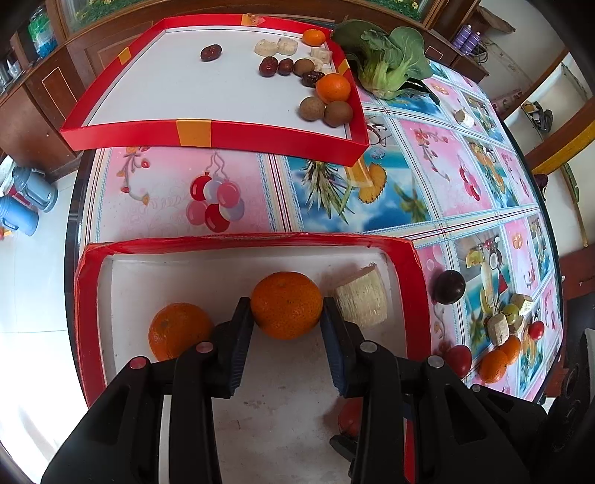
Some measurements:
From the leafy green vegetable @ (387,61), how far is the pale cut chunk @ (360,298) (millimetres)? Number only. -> 240
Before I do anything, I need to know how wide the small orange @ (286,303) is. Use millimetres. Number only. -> 34
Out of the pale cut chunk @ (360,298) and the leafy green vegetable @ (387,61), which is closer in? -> pale cut chunk
